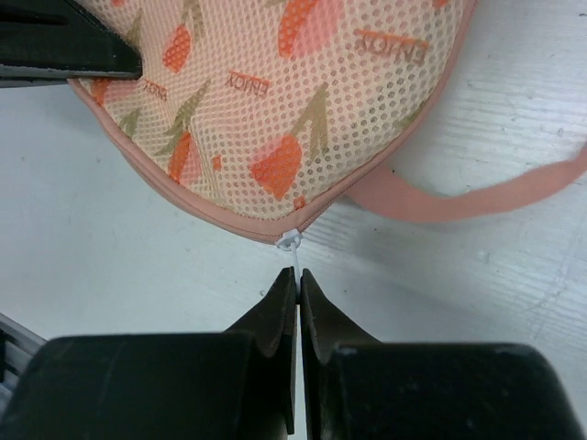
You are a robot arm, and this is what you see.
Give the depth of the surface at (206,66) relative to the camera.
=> 14.5 centimeters
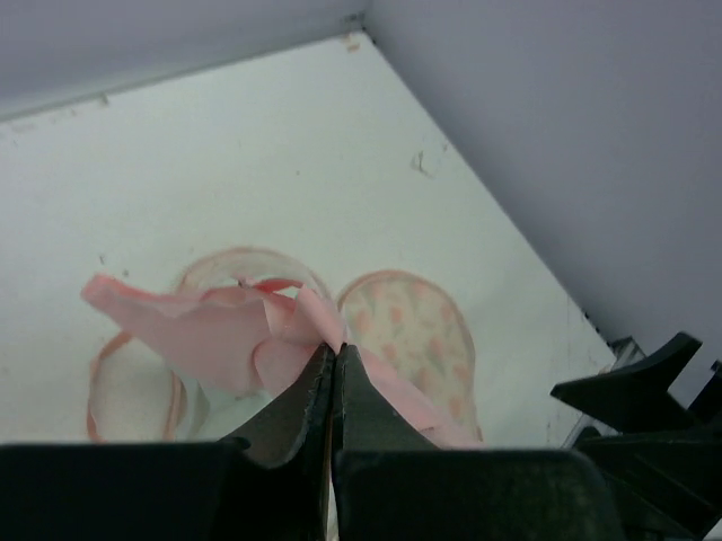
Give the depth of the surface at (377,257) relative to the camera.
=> 58.8 centimeters
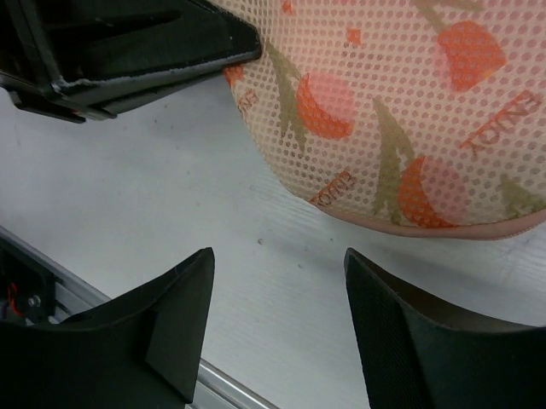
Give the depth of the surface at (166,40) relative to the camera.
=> 13.9 centimeters
